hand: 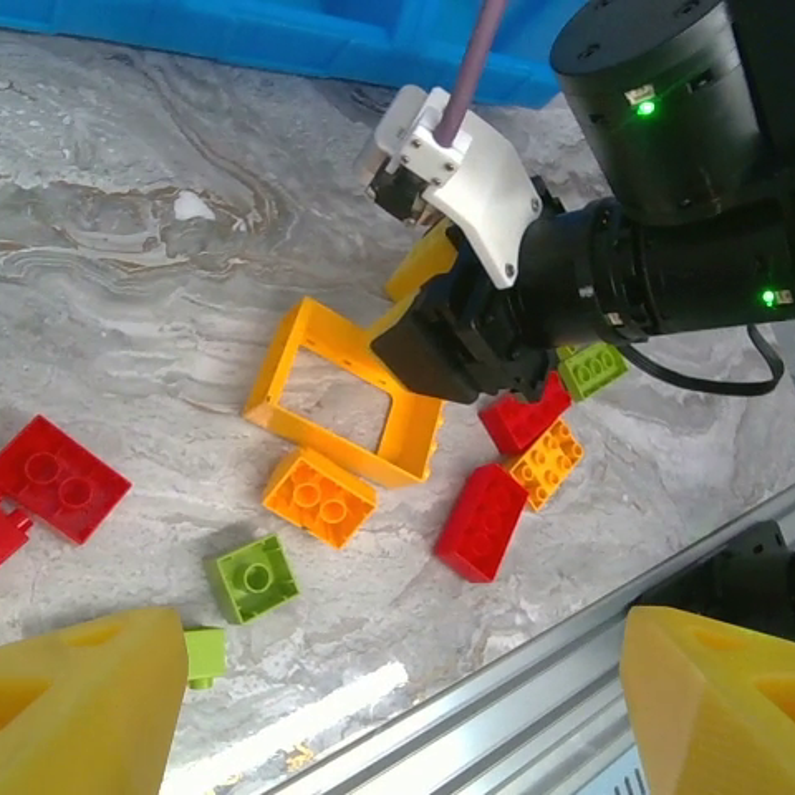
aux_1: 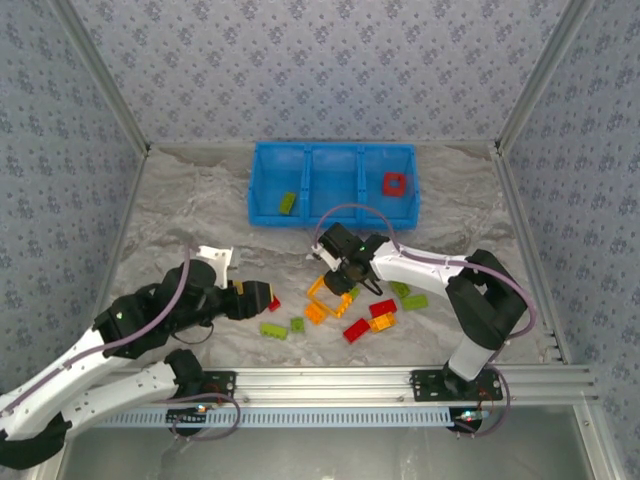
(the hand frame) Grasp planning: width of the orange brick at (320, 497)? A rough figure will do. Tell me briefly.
I'd estimate 51 millimetres.
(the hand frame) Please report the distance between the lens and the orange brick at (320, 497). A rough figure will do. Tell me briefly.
Close to 321 millimetres.
